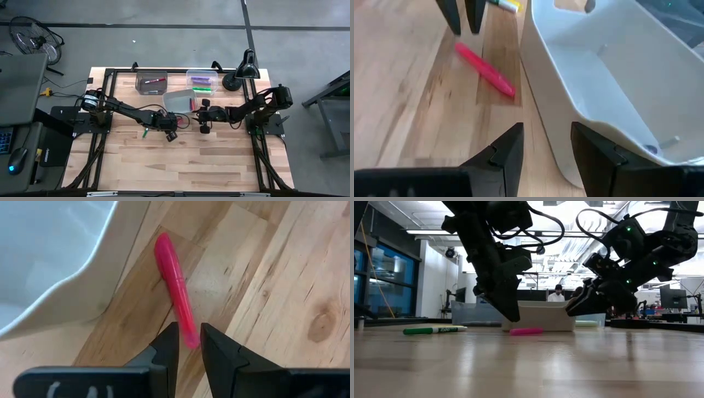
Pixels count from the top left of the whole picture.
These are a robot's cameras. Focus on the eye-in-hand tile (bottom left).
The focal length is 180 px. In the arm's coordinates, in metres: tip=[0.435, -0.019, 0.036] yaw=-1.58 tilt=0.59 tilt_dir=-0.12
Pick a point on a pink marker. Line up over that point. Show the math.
Pink marker: at (175, 283)
Where the gripper would land: (188, 333)
Error right in the image ≈ -0.010 m
Error up in the image ≈ 0.036 m
Image right, in the arm's axes = (cos(yaw), sin(yaw)) = (cos(-1.58), sin(-1.58)) = (-0.009, -1.000)
Image up, in the arm's axes = (-sin(yaw), cos(yaw)) = (1.000, -0.009)
Move = error right * image right + error up * image up = -0.010 * (-0.009, -1.000) + 0.036 * (1.000, -0.009) = (0.036, 0.010) m
New position = tip + move = (0.435, -0.019) + (0.036, 0.010) = (0.471, -0.009) m
Length of the move = sqrt(0.036^2 + 0.010^2) = 0.037 m
Lined up before moving (within 0.02 m)? 0.037 >= 0.02, so no
